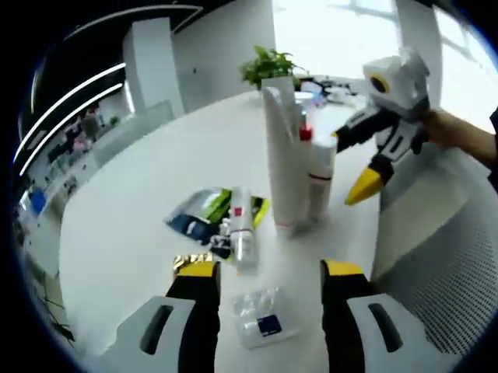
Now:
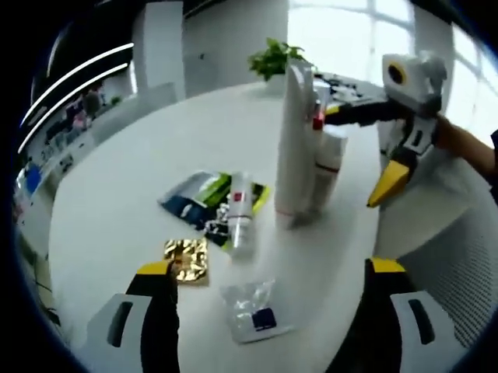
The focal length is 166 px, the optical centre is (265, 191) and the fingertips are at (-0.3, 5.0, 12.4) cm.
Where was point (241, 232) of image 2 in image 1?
[244, 245]
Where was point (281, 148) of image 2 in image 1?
[270, 166]
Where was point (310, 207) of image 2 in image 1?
[308, 216]
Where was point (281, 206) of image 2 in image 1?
[278, 218]
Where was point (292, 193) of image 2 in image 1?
[288, 205]
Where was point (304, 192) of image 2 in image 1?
[300, 202]
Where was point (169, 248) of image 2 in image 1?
[177, 263]
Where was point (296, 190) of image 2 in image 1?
[291, 202]
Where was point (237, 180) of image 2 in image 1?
[237, 195]
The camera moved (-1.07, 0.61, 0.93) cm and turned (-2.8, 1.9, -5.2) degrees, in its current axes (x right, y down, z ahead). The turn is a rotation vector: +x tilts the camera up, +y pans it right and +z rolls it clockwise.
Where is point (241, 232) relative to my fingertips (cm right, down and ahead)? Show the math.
In image 1: (244, 245)
Lens distortion: small
Without the rotation = (244, 245) rotated by (2.8, -1.9, 5.2) degrees = (234, 234)
Shift in x = 234 − 241 = -7 px, too small to triangulate
Estimated depth ≈ 17.8 cm
Right of the camera ≈ -2.6 cm
Down from the camera ≈ 4.6 cm
From the fingertips = (right, down, depth) − fingertips = (-2.6, 4.6, 17.8) − (-0.3, 5.0, 12.4) = (-2.3, -0.4, 5.4) cm
Between the fingers? no
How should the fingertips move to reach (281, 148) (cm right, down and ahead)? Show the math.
In image 1: (270, 166)
Lens distortion: small
Without the rotation = (270, 166) rotated by (2.8, -1.9, 5.2) degrees = (267, 158)
Shift in x = 267 − 281 = -14 px
Pixels from centre = 267 − 265 = 2 px
Depth = (focal length × move right − pixels from centre × move ahead) ÷ shift = (166 × (-1.07) − 2 × 0.93) ÷ (-14) = (-177.62 − 1.86) ÷ (-14) = -179.48 ÷ (-14) = 12.8 cm
Right of the camera = (x − centre x) × depth ÷ focal length = (281 − 265) × 12.8 ÷ 166 = 1.2 cm
Down from the camera = (y − centre y) × depth ÷ focal length = (148 − 191) × 12.8 ÷ 166 = -3.3 cm
From the fingertips = (right, down, depth) − fingertips = (1.2, -3.3, 12.8) − (-0.3, 5.0, 12.4) = (1.5, -8.3, 0.4) cm
Between the fingers? no
